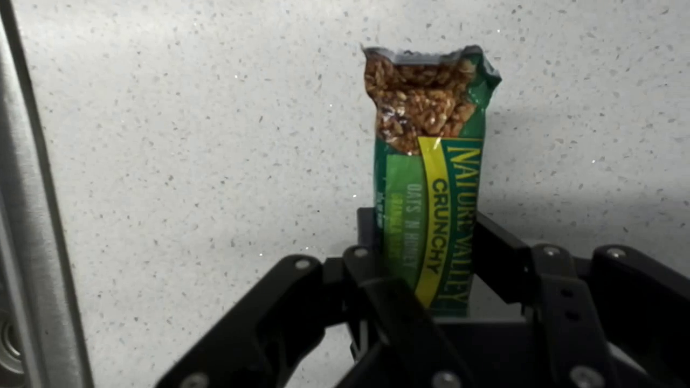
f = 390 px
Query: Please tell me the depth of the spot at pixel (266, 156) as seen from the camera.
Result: Roughly 223 mm from the viewpoint.
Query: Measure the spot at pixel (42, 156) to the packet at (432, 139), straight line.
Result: It's about 233 mm.
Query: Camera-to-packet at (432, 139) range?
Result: Maybe 133 mm.
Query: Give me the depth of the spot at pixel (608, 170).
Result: 210 mm or so.
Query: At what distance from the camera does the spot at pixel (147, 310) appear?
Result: Roughly 247 mm.
